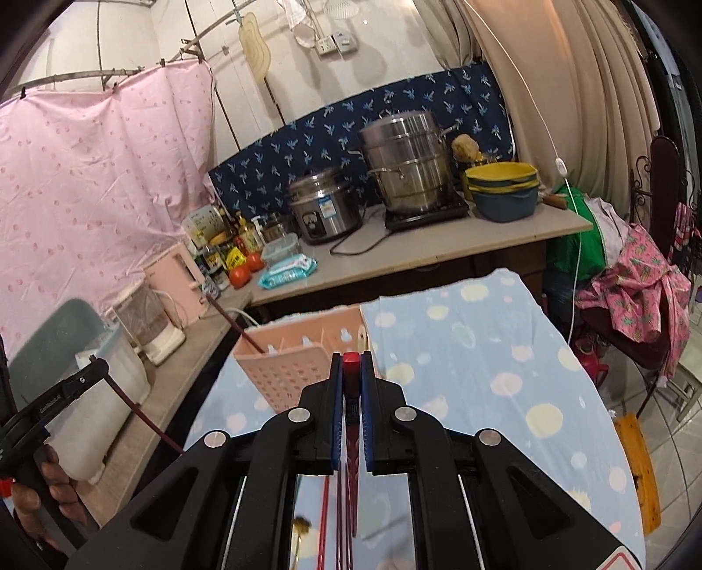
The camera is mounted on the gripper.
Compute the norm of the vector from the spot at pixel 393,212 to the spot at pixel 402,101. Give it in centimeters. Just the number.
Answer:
52.6
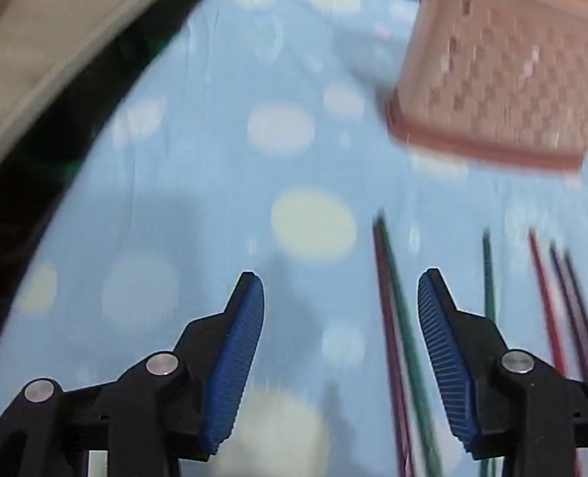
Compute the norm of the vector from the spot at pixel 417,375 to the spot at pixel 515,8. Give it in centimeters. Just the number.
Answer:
22.6
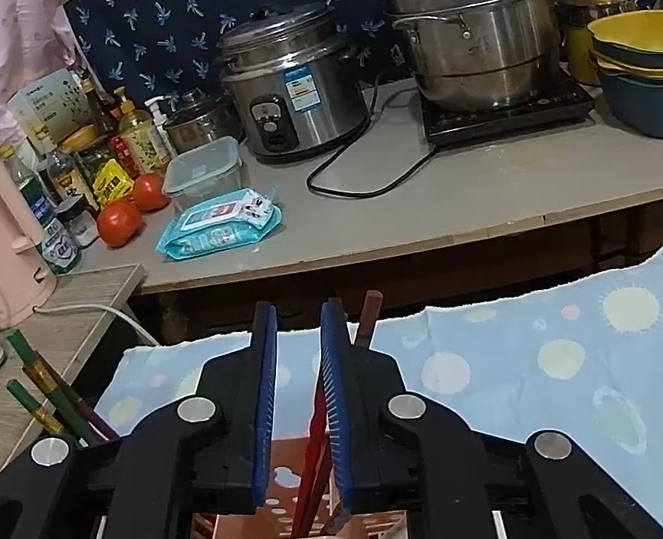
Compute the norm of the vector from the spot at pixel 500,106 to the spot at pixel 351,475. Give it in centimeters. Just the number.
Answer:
71.7
